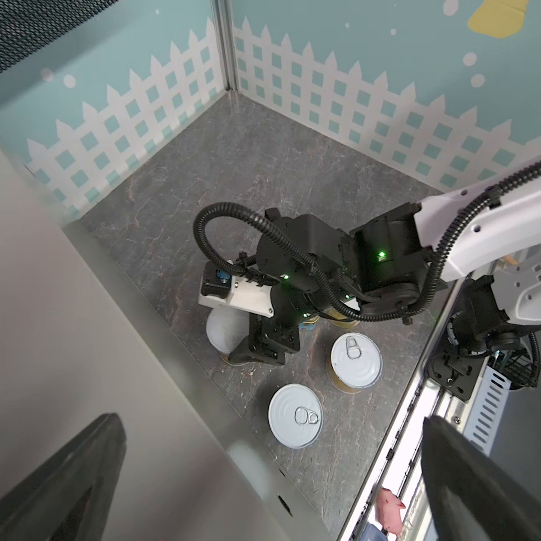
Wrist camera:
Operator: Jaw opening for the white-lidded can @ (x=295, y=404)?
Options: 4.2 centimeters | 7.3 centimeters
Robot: 7.3 centimeters
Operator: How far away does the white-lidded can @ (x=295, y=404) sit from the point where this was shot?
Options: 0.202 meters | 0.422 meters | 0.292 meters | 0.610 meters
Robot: 0.422 meters
